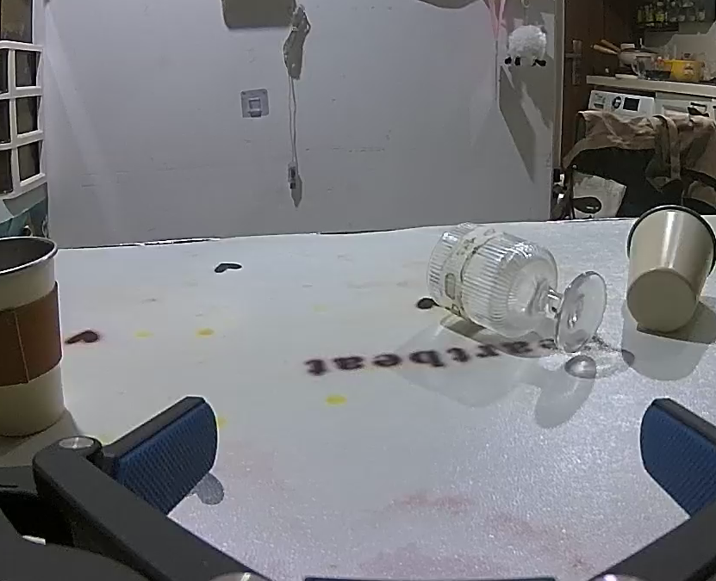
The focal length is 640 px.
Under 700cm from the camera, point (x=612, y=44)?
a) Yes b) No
a
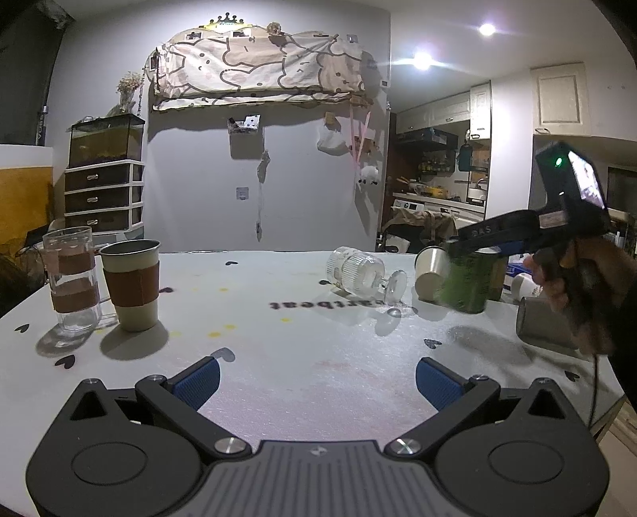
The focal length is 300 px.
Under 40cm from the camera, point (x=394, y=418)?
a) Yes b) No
a
